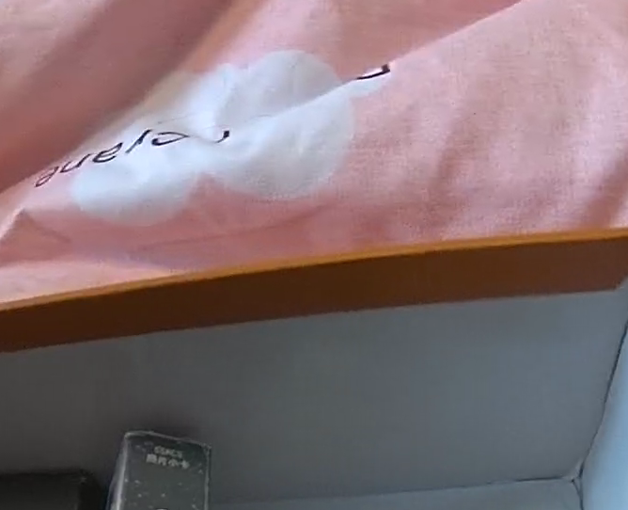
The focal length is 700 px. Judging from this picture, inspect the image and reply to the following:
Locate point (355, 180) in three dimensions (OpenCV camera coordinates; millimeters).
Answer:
(15, -27, 250)

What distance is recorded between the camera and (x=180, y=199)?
0.868 ft

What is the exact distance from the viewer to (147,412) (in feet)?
0.58

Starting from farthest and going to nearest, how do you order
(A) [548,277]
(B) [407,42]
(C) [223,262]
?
1. (B) [407,42]
2. (C) [223,262]
3. (A) [548,277]

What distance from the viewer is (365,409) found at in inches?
7.02

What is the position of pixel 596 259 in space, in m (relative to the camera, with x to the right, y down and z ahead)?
(0.058, -0.001, 0.136)

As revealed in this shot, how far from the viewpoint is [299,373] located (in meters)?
0.17

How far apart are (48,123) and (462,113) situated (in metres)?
0.19

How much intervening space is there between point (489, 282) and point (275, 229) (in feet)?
0.41

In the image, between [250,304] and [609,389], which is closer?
[250,304]

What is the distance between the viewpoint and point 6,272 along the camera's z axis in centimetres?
28.5

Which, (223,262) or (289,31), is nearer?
(223,262)

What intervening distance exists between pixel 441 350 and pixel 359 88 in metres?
0.13

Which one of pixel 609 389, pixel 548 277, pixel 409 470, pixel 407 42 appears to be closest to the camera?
pixel 548 277

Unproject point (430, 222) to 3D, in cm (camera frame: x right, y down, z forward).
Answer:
(4.1, -1.2, 24.7)

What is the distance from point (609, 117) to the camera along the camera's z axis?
23.8cm

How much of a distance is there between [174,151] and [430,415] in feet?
0.50

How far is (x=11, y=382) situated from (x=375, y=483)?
0.375 feet

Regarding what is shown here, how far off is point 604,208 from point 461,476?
0.10 meters

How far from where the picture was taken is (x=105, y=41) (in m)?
0.32

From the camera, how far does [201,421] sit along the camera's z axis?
0.18 meters

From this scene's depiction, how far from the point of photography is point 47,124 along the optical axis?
32.1 centimetres
